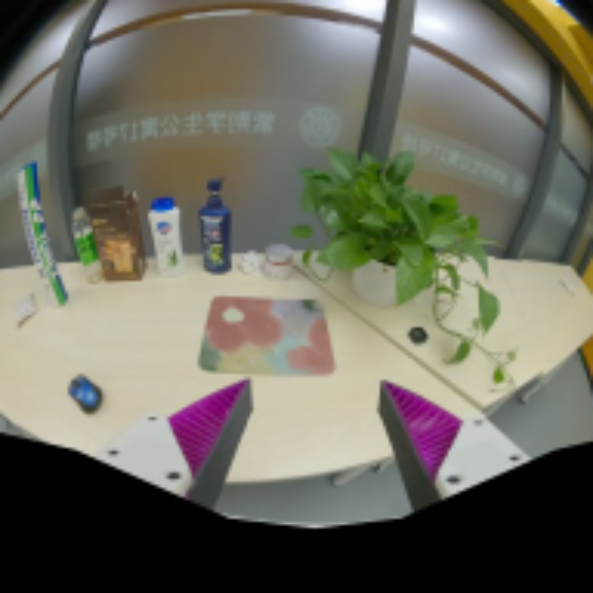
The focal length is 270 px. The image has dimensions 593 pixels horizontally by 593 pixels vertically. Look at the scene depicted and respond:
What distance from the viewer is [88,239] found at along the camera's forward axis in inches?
20.61

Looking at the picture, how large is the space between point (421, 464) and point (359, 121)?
2.696ft

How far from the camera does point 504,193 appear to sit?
87.0 cm

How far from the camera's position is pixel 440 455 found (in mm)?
79

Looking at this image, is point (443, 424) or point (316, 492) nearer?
point (443, 424)

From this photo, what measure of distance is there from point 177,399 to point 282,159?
66.2 centimetres

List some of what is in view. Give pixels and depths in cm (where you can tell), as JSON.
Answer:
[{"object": "plant", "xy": [403, 233], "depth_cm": 51.6}, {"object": "mouse", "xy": [88, 393]}, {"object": "table", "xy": [155, 403], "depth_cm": 39.3}, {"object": "mousepad", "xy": [264, 332], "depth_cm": 55.1}]

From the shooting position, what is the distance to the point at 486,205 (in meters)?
0.90

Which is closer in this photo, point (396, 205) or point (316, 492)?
point (396, 205)

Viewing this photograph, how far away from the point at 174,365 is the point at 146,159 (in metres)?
0.58

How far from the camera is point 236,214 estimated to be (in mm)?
795

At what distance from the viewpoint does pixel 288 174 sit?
29.02 inches

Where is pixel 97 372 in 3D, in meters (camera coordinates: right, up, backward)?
(-0.396, -0.153, -0.404)

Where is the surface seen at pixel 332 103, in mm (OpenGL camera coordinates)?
(90, 536, -608)

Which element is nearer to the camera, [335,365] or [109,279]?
[335,365]

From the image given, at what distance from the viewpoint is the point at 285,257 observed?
0.66 metres

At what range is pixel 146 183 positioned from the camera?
66.6 centimetres

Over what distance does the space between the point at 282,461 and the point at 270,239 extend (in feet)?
2.24
